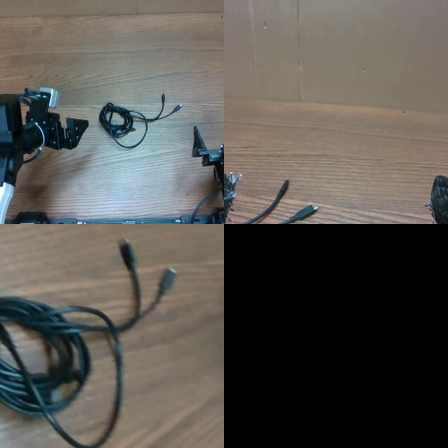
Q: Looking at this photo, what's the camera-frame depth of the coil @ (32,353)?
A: approx. 35.7 centimeters
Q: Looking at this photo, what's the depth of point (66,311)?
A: approx. 38.0 centimeters
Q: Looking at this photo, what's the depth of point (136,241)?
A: approx. 47.6 centimeters
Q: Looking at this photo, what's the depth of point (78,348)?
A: approx. 35.9 centimeters
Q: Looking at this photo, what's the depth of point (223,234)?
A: approx. 57.5 centimeters
